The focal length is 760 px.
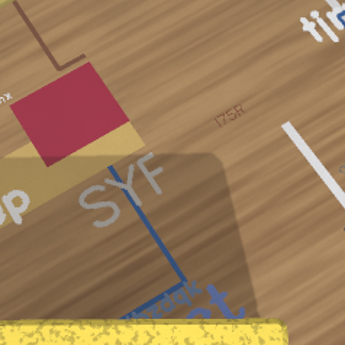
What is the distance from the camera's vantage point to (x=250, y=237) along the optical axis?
0.26m

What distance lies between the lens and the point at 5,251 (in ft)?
0.84

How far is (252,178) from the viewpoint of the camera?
0.888 ft

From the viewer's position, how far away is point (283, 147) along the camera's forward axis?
27.6 centimetres

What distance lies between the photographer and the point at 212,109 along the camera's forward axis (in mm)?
280
